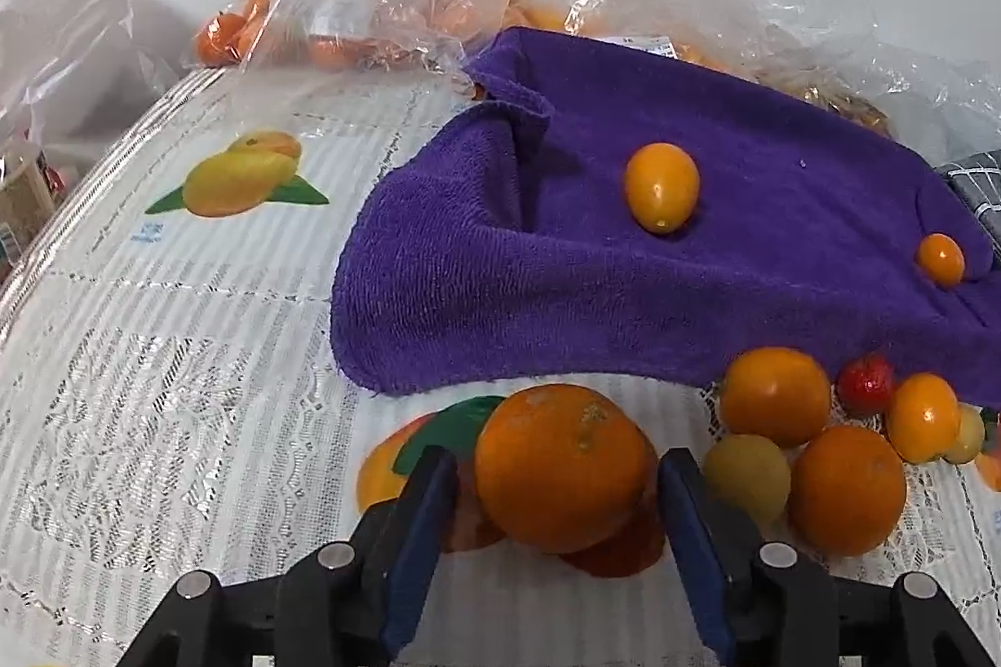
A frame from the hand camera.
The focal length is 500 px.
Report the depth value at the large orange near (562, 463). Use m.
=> I'd estimate 0.103 metres.
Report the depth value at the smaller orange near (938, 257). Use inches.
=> Around 8.8 inches.
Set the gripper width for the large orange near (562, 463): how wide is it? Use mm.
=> Approximately 38 millimetres.
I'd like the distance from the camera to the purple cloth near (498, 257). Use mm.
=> Maybe 128 millimetres.
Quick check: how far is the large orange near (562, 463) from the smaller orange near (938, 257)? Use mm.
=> Looks like 258 millimetres.
